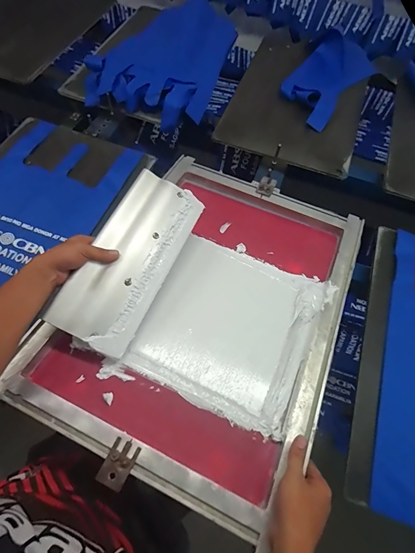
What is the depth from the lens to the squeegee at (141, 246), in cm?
55.4
